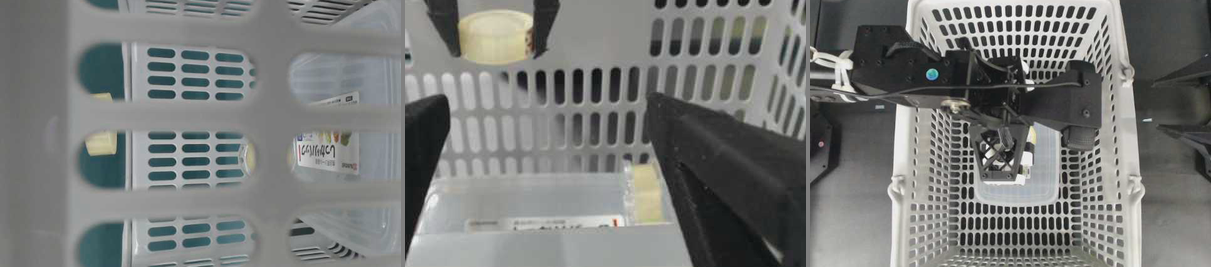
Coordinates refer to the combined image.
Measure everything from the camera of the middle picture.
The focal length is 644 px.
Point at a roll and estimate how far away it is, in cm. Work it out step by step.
Pixel: (499, 35)
Edges: (459, 37), (532, 37)
Span in the image = 532 − 459 = 73 px
Physical span ≈ 3.2 cm
Depth = focal length × physical span ÷ span in the image = 644 × 3.2 ÷ 73 = 28.2 cm
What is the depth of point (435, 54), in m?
0.404
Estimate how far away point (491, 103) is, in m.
0.410
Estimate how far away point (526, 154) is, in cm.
44.4
